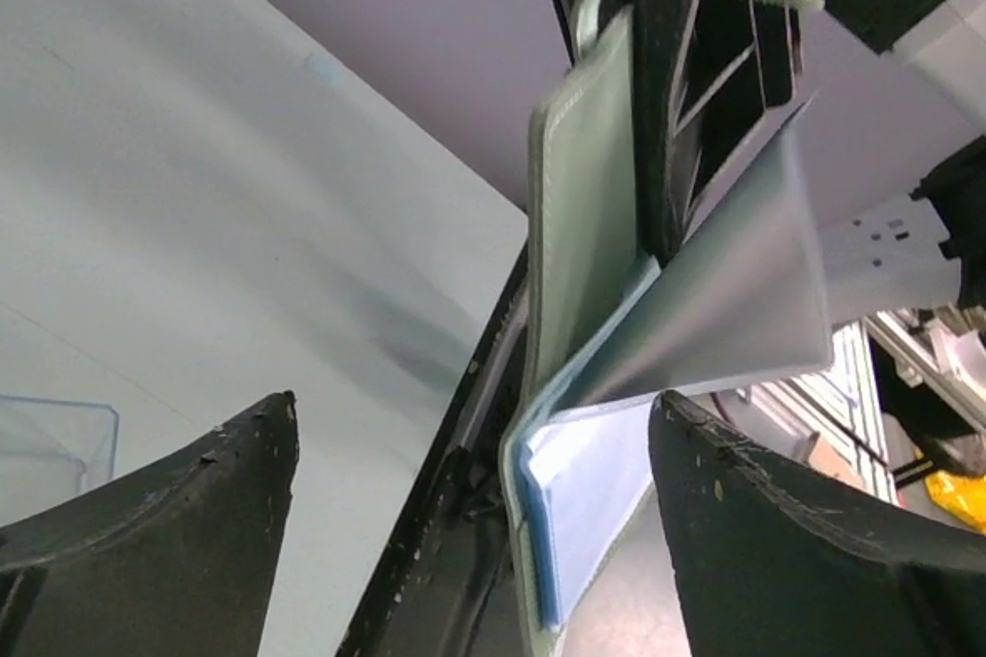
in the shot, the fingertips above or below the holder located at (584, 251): Below.
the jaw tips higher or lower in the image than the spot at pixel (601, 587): Higher.
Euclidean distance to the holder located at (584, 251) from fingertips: 4 cm.
